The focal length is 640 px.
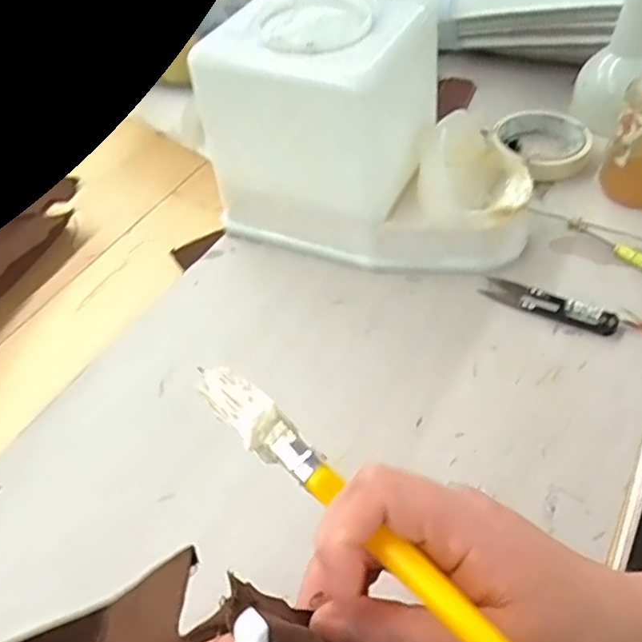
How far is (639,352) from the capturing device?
17.32 inches

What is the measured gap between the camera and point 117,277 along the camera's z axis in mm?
545

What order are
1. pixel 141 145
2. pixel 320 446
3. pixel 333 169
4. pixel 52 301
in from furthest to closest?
pixel 141 145 → pixel 52 301 → pixel 333 169 → pixel 320 446

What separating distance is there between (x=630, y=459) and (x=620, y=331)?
0.11 meters

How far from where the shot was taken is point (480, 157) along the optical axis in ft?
1.68

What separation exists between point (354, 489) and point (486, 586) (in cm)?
5.6

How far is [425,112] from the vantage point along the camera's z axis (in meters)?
0.50

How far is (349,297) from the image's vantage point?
503 millimetres

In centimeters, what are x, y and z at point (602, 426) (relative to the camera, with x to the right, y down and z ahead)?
(18.2, 6.8, 40.2)

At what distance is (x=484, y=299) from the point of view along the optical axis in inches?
19.08

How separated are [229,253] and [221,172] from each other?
68 millimetres

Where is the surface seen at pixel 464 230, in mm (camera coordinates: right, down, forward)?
(110, -69, 488)

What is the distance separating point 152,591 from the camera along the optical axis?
260 mm

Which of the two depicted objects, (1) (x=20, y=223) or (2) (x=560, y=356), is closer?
(2) (x=560, y=356)

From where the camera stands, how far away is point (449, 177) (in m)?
0.47

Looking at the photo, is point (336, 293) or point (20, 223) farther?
point (20, 223)

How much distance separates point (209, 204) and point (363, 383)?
239mm

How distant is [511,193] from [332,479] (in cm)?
34.4

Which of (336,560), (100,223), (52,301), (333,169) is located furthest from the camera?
(100,223)

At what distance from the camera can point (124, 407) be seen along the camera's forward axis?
1.486ft

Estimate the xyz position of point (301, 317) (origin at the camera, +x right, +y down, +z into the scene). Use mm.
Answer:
(-15, -2, 501)
